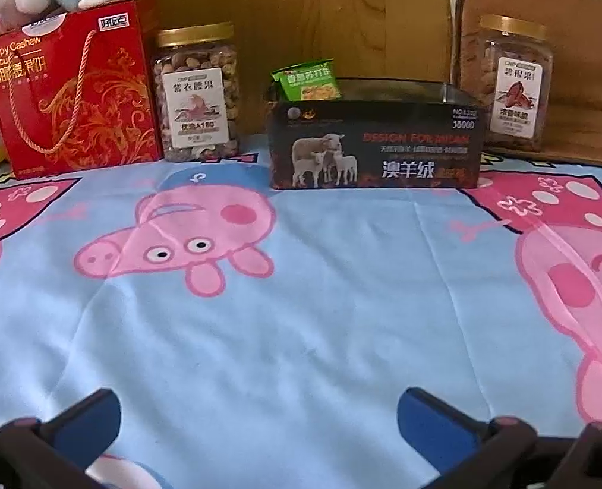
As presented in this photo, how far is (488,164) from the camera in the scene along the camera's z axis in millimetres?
462

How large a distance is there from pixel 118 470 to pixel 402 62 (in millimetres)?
579

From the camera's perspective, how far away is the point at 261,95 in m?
0.585

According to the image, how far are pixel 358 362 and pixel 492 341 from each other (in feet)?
0.278

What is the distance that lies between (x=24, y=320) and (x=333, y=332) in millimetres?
210

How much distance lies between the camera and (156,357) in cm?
23.7

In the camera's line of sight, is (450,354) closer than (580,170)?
Yes

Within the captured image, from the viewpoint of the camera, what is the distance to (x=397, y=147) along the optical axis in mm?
387

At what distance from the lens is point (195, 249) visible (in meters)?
0.327

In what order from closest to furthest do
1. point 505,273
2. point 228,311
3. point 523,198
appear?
point 228,311
point 505,273
point 523,198

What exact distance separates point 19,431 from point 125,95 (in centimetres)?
44.8

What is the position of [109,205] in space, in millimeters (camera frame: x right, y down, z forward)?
(-181, -40, 393)

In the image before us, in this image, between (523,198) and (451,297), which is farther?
(523,198)

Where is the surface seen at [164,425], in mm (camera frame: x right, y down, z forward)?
(-67, 90, 200)

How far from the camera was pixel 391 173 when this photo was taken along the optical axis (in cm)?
40.0

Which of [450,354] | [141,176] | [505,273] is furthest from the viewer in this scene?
[141,176]

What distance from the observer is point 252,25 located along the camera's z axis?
536 millimetres

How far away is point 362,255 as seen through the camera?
1.029ft

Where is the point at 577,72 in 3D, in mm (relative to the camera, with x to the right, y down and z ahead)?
(421, -269, 539)

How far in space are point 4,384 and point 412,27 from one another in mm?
601

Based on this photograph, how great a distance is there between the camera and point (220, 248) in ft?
1.072

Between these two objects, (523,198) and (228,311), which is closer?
(228,311)

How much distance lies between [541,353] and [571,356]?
0.072 ft
